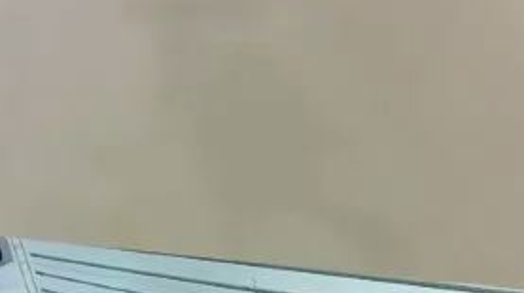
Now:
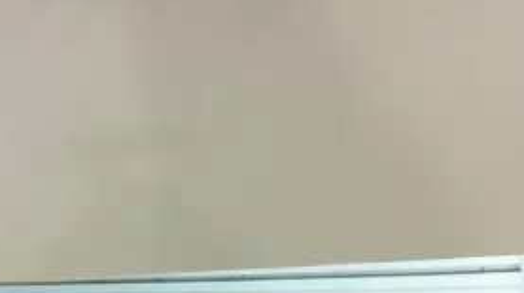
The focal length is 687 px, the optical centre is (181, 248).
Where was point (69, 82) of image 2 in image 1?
[218, 12]
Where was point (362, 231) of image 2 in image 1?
out of view
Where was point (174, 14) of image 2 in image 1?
out of view
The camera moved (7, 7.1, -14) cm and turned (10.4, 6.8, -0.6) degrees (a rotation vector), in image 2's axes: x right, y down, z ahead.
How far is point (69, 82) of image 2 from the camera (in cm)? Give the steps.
In image 1: (218, 12)
Lens distortion: too large to triangulate
Depth ≈ 56.1 cm
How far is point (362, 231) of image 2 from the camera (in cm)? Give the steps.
In image 1: out of view, so can't triangulate
Depth ≈ 42.9 cm
